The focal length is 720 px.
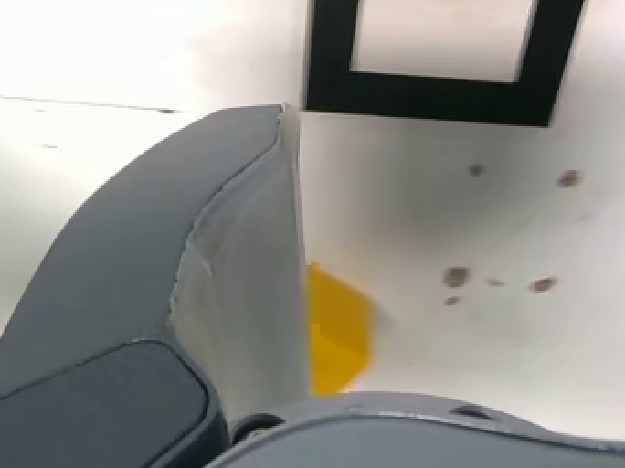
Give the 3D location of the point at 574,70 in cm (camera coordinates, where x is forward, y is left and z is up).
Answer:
(26.5, -9.8, 6.1)

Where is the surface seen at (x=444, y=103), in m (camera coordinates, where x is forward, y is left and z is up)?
(0.273, -0.051, 0.050)

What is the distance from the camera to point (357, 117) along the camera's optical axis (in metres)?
0.277

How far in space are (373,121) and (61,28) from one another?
0.123 metres

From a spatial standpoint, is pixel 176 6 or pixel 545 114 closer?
pixel 176 6

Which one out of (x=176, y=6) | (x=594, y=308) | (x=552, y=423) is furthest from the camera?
(x=552, y=423)

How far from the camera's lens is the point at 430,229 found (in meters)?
0.309

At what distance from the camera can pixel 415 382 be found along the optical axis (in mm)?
365

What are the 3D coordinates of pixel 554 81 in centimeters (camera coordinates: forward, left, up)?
(26.8, -9.1, 5.8)

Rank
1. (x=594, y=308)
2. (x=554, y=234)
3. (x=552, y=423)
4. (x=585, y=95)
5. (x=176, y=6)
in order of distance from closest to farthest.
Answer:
1. (x=176, y=6)
2. (x=585, y=95)
3. (x=554, y=234)
4. (x=594, y=308)
5. (x=552, y=423)

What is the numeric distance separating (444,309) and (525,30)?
136mm

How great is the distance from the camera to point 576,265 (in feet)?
1.051

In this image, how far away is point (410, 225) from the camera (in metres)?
0.308

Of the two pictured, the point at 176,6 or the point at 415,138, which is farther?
the point at 415,138

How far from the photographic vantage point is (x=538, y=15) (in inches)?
9.94

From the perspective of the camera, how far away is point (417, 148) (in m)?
0.285

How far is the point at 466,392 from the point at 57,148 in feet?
0.753

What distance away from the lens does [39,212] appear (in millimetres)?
305

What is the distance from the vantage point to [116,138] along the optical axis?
0.929ft

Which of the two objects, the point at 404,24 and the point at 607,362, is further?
the point at 607,362

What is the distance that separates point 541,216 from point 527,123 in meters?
0.046

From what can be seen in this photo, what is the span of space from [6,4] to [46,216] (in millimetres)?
95
